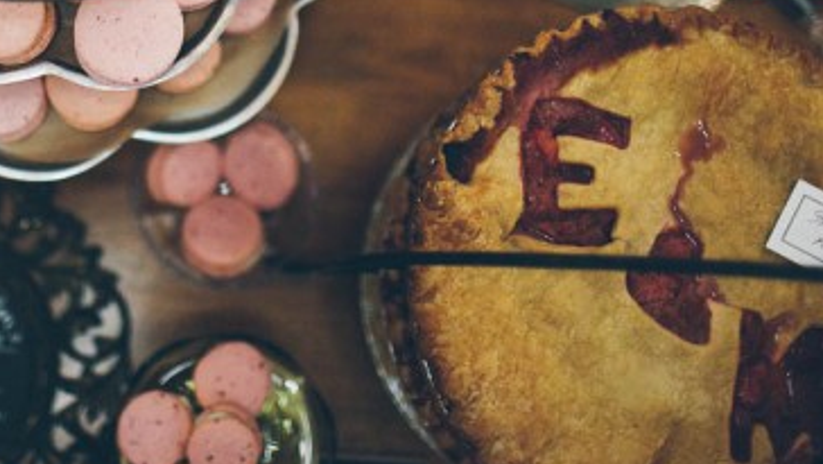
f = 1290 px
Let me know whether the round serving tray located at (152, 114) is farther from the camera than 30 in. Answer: no
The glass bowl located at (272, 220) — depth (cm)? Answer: It's 60.3 cm away.
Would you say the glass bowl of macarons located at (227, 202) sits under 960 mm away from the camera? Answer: yes
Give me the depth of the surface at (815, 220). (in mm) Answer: Maybe 484 mm.
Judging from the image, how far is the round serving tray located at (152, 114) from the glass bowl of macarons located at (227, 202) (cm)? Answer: Somewhere around 8.6 cm.
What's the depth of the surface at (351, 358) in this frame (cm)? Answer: I'd estimate 59.7 cm.
